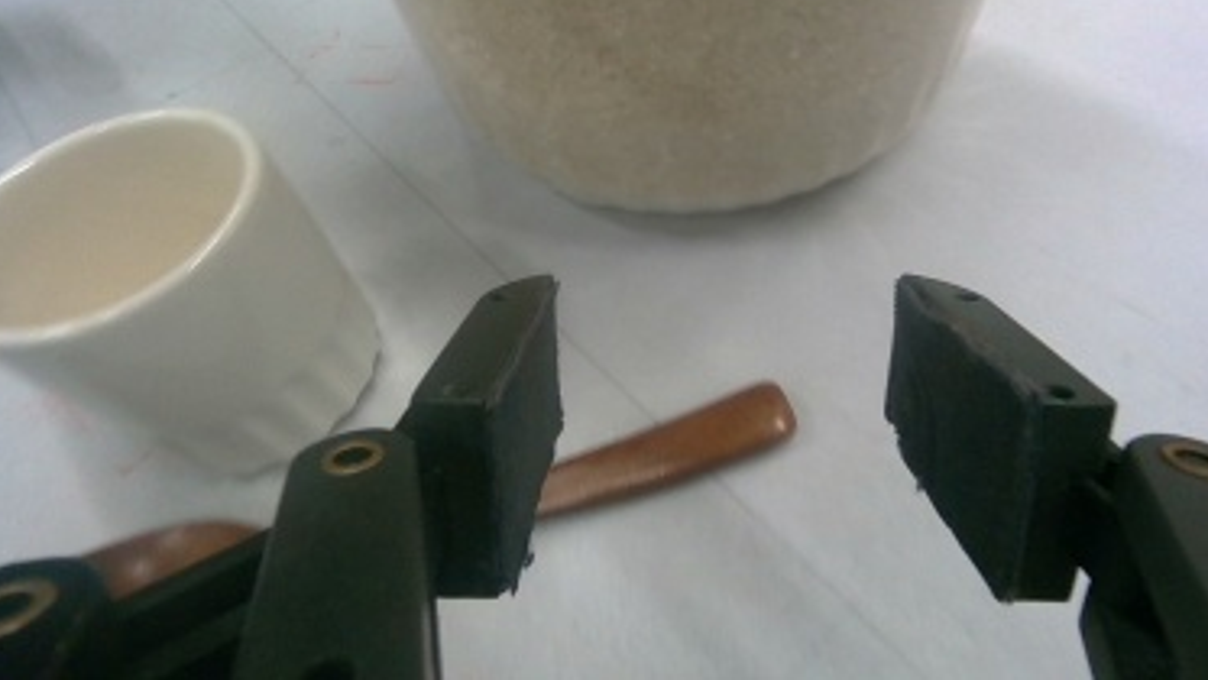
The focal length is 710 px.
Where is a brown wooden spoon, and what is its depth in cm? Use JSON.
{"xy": [743, 425], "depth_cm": 16.7}
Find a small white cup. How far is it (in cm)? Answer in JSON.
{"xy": [176, 309], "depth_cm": 13.0}
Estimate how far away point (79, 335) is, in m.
0.123
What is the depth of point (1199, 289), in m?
0.184
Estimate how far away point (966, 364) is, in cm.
8.1
